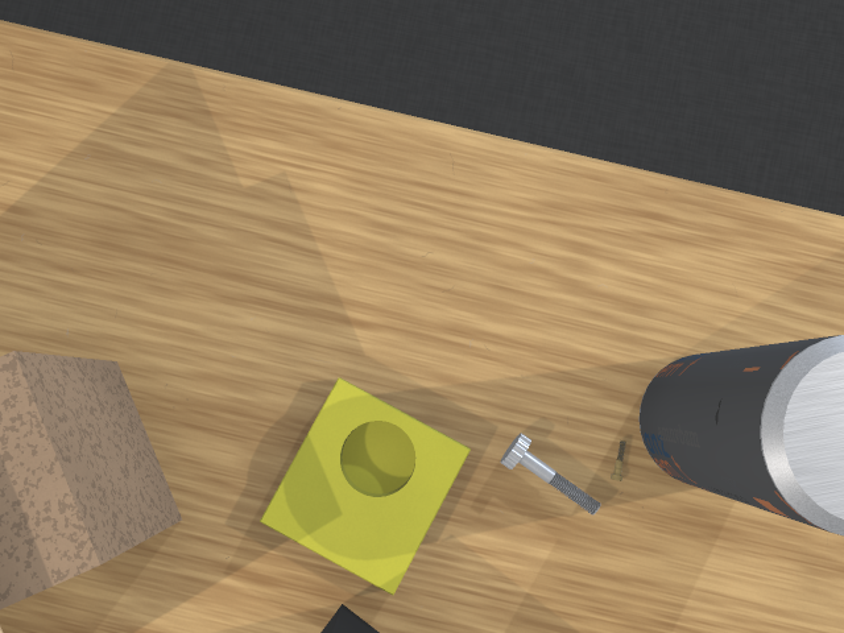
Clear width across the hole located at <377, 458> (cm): 2.9 cm
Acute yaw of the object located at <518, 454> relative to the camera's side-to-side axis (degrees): 36°
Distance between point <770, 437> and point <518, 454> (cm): 12.9 cm
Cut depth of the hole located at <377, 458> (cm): 1.1 cm
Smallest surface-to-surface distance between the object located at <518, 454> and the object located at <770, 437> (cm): 2.8 cm
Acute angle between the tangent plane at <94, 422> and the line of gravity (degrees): 0°
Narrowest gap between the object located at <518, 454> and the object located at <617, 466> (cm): 1.1 cm
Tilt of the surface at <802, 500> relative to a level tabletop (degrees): 44°
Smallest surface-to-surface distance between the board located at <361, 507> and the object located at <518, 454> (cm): 1.3 cm
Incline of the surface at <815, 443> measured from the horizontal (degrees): 0°
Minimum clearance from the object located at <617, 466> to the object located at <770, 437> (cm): 0.6 cm
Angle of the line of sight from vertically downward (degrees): 5°
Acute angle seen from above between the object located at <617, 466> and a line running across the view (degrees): 78°
